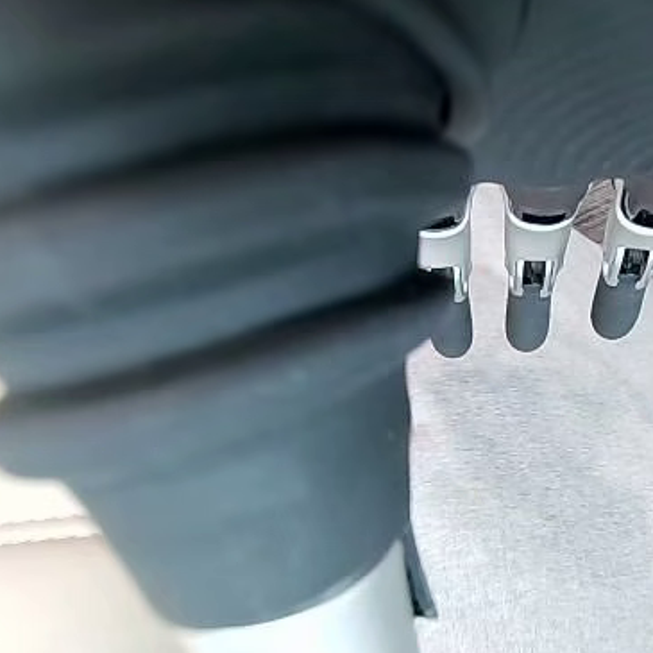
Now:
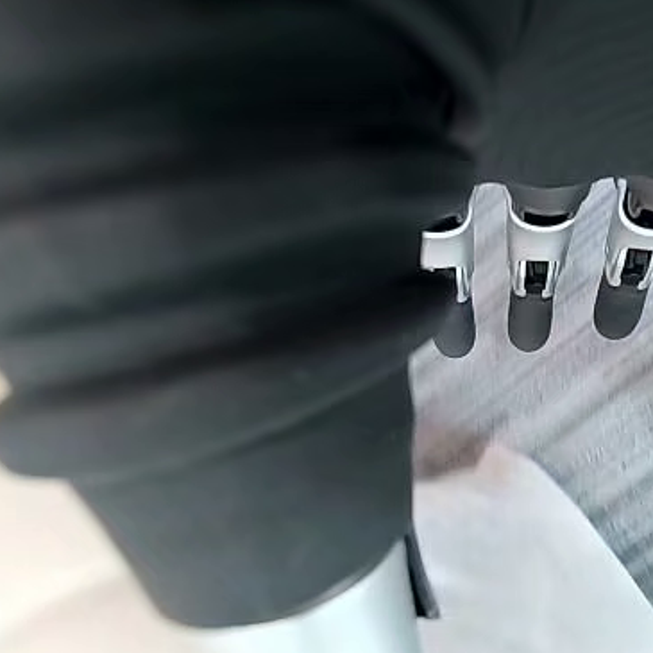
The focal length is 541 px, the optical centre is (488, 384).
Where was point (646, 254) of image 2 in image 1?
on the gripper
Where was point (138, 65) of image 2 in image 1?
on the gripper
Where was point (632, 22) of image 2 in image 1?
on the gripper
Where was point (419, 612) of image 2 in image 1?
on the gripper
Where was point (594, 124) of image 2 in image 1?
on the gripper
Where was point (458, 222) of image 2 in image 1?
on the gripper
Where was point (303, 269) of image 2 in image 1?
on the gripper
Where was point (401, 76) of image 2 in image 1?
on the gripper
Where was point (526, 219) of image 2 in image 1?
on the gripper
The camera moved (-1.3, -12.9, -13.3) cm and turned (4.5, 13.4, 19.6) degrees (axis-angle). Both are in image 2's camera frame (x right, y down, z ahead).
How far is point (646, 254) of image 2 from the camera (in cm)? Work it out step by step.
In image 1: it moves with the camera, so can't triangulate
Estimated depth ≈ 14.0 cm
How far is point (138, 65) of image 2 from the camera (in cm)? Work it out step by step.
In image 1: it moves with the camera, so can't triangulate
Estimated depth ≈ 4.1 cm
